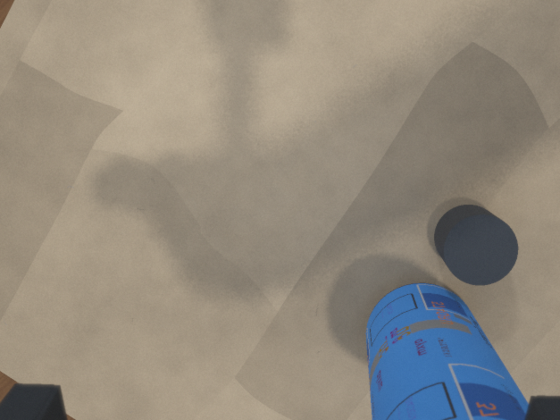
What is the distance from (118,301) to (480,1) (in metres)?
0.23

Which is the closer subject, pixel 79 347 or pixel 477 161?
pixel 477 161

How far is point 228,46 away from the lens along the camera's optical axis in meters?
0.27

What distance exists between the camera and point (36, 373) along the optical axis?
306 millimetres

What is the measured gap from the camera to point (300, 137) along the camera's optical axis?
0.27 meters

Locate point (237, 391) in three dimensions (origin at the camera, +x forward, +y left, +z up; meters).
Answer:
(0.294, 0.022, -0.094)

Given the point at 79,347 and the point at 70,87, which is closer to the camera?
the point at 70,87

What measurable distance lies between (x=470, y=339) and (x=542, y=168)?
100 millimetres

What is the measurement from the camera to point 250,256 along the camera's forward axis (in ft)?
0.92

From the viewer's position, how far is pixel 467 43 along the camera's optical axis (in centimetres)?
25.2

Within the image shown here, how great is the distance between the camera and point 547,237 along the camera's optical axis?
262 mm

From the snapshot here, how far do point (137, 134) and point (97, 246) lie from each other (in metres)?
0.06

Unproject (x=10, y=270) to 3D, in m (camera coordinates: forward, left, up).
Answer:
(0.298, 0.139, -0.031)

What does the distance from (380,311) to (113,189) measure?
143mm

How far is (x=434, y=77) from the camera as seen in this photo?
0.26 m

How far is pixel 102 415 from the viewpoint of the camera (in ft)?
1.00
